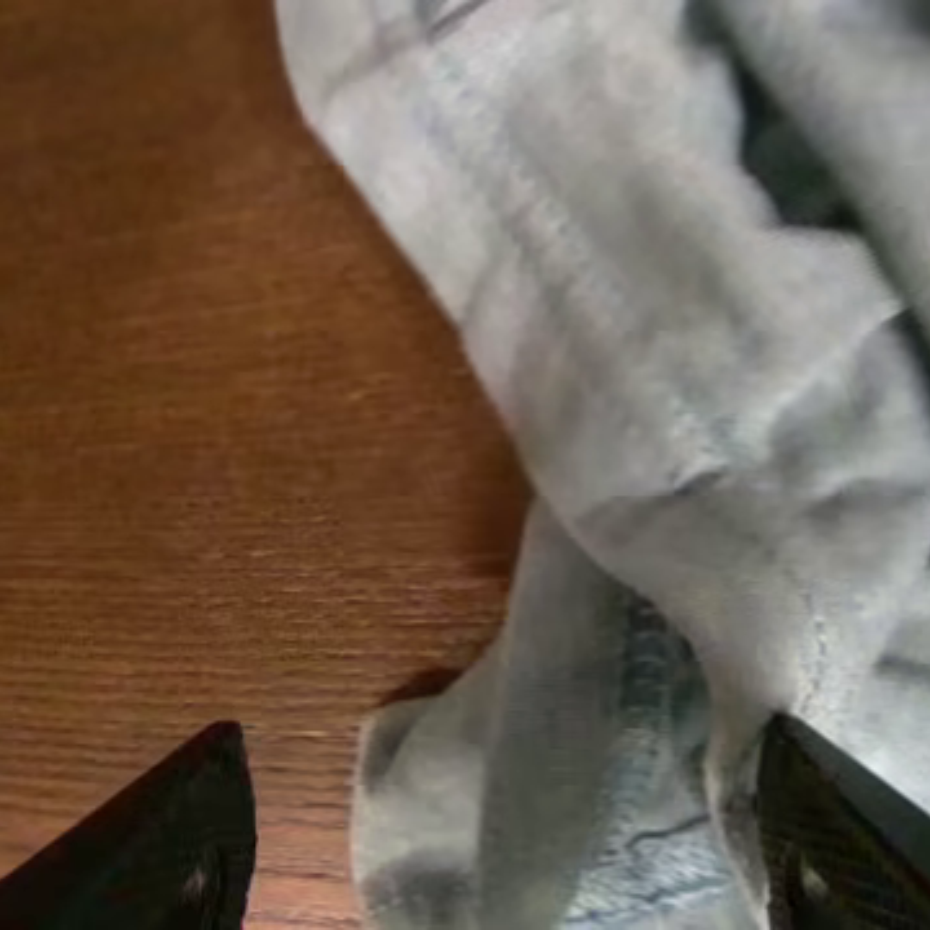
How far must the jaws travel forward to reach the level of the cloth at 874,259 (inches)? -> 0.9 in
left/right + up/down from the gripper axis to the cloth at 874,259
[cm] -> 4.1 cm to the right, then 5.2 cm up
